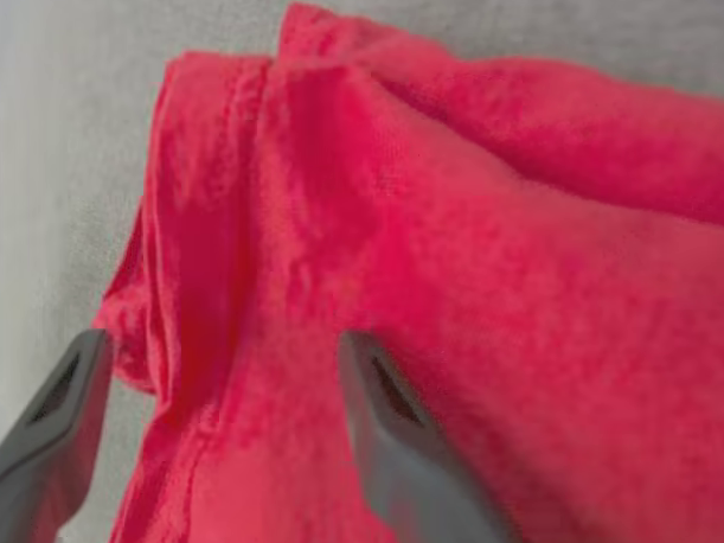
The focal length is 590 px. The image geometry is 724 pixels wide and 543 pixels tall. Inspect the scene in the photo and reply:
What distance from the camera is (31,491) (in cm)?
6.4

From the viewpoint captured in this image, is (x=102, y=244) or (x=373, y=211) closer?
(x=373, y=211)

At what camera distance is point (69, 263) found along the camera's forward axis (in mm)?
270

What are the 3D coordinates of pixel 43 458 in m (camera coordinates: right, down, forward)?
(-0.041, 0.025, 0.068)

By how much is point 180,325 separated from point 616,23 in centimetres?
10.8

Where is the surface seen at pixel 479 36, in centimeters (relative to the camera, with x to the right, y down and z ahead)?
(2.5, -5.2, 14.1)

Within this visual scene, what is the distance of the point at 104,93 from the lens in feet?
0.878

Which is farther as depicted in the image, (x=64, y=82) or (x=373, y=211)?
(x=64, y=82)

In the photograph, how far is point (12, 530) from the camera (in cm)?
5.9

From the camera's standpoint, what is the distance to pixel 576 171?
0.363 feet

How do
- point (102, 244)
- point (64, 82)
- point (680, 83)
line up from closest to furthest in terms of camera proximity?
1. point (680, 83)
2. point (102, 244)
3. point (64, 82)

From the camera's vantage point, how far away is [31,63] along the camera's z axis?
35.7 cm

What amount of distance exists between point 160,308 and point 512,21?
101mm

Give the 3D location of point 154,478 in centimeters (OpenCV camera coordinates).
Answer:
(-5.5, 5.6, 14.5)

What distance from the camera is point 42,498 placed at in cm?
6.4

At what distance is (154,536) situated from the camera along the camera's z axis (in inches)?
5.69

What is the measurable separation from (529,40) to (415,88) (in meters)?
0.029

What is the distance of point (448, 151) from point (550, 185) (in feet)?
0.060

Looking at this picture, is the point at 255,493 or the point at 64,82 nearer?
the point at 255,493

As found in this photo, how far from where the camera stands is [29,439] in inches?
2.76

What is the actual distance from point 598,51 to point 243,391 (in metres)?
0.102

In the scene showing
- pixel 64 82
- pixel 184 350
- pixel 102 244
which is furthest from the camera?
pixel 64 82

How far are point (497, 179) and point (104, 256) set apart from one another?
0.185 m
